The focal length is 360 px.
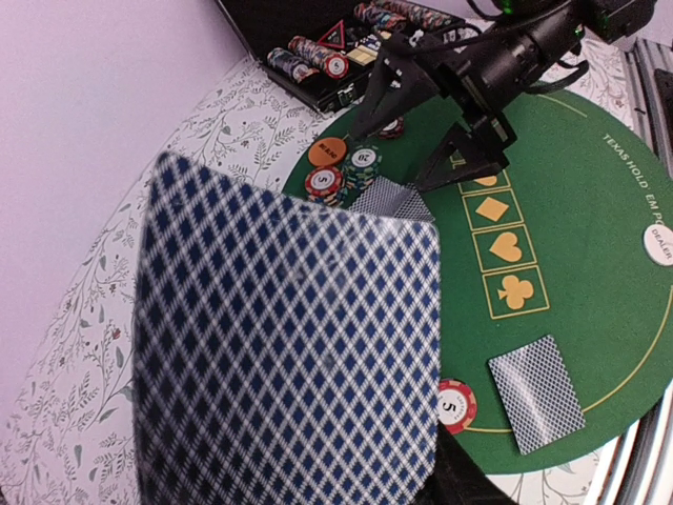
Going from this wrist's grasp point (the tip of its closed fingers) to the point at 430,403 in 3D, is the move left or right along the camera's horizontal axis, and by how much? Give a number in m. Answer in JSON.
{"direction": "right", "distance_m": 0.020}

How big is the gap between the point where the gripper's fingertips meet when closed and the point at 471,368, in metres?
0.215

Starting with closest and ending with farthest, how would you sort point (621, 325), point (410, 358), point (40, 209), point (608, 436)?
point (410, 358)
point (608, 436)
point (621, 325)
point (40, 209)

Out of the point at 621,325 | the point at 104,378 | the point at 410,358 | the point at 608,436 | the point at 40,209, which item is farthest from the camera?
the point at 40,209

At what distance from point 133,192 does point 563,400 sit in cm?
63.5

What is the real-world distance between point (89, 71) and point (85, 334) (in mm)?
385

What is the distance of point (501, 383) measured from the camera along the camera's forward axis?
0.828 ft

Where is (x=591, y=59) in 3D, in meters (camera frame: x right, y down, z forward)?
(0.404, -0.295, 0.408)

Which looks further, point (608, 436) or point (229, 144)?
point (229, 144)

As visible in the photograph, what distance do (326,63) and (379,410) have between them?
52.1 cm

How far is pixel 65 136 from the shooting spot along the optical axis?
1.341 feet

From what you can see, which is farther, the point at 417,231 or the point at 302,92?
the point at 302,92

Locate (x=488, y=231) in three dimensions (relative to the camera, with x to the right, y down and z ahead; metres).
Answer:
(0.149, -0.015, 0.325)

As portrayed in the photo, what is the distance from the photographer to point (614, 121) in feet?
1.117

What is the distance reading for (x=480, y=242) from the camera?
1.056ft

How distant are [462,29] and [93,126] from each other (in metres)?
0.606

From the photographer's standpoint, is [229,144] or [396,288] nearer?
[396,288]

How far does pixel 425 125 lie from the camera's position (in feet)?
1.362

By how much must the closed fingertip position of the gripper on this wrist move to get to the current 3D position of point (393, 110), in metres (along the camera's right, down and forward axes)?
(0.040, -0.143, 0.133)

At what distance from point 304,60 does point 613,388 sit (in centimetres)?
57.5

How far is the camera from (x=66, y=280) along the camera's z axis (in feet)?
1.525

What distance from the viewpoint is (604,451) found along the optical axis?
201 mm

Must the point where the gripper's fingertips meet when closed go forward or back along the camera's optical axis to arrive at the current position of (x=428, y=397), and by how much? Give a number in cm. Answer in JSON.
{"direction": "back", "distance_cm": 2.6}

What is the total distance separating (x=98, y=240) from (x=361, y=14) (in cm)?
59.8

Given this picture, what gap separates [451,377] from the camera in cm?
27.1

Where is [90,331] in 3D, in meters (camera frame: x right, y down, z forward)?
(-0.335, 0.116, 0.409)

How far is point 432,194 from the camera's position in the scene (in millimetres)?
363
